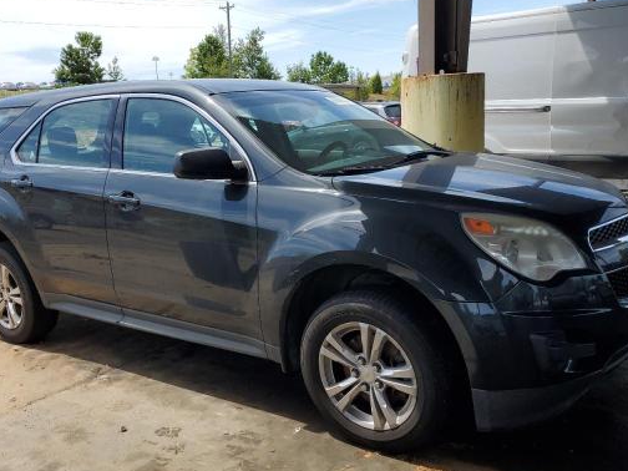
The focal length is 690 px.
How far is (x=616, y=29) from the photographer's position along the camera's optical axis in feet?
27.9

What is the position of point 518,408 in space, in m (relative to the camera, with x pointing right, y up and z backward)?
(0.85, -0.72, -2.87)

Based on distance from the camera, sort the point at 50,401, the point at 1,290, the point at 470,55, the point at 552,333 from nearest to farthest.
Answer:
the point at 552,333 → the point at 50,401 → the point at 1,290 → the point at 470,55

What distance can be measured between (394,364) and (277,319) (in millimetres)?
652

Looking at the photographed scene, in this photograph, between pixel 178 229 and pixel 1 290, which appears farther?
pixel 1 290

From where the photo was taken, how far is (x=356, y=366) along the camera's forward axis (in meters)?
3.24

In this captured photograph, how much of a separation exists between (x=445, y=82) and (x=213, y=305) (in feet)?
13.0

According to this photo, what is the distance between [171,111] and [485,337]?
224cm

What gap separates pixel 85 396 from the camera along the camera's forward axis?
4132mm

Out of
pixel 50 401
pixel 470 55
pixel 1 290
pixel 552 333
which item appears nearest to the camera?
pixel 552 333

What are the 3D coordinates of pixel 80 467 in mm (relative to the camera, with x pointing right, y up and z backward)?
(-1117, -1111, -3284)

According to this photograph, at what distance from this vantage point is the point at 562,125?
30.0ft

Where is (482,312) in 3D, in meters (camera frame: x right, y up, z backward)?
(0.69, -0.31, -2.83)

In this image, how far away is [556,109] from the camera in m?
9.14

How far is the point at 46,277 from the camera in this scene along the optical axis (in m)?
4.61

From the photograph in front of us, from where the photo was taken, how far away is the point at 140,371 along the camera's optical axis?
450 cm

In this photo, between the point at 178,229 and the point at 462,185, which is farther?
the point at 178,229

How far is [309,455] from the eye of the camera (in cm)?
330

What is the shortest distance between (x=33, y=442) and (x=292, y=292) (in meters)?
1.58

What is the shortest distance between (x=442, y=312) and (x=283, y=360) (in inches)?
39.2

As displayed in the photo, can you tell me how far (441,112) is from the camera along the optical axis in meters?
6.78

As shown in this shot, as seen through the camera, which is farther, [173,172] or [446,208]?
[173,172]

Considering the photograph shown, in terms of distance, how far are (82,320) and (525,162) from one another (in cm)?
375
